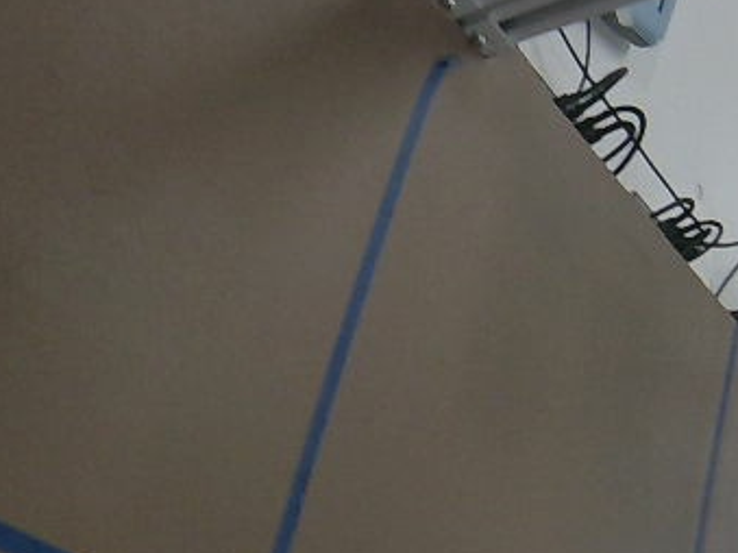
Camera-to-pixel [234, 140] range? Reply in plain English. Close to 49.0 centimeters.
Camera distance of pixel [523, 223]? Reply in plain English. 65.6 centimeters or so.
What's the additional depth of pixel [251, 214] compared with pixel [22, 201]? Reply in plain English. About 8.6 centimeters further away.
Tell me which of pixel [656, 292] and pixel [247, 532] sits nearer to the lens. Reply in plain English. Pixel [247, 532].
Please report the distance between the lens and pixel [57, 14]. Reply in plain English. 42.9 centimeters.
